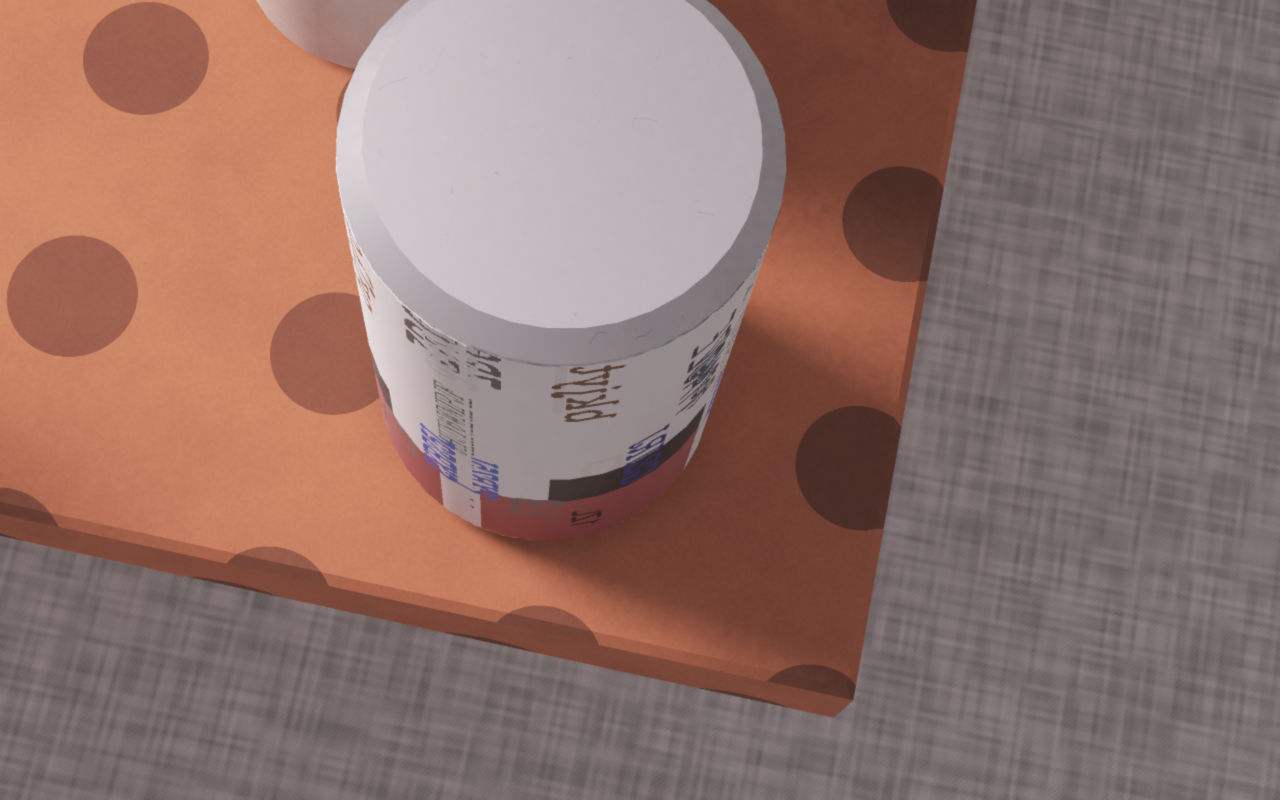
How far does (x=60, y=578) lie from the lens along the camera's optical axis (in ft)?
3.844

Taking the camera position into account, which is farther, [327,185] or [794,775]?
[794,775]

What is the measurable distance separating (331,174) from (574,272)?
0.146 metres

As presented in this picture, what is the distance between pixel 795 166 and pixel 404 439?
10.9 centimetres

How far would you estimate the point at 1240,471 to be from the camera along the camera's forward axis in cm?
123.7

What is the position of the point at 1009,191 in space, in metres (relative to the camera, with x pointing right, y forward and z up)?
(0.231, 1.280, 0.131)

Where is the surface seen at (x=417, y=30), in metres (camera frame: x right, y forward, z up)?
(-0.033, 0.299, 0.054)

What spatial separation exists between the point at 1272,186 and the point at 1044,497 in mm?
259

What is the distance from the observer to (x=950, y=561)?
1209 millimetres

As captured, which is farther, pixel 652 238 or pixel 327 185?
pixel 327 185

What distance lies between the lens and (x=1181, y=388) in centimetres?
125.0

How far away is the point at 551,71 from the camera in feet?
0.979

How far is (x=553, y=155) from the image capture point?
0.295 meters

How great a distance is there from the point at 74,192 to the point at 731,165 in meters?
0.177

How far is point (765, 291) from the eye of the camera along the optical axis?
421 mm

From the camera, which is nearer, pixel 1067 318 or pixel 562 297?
pixel 562 297

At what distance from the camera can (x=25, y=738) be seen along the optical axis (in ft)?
3.756

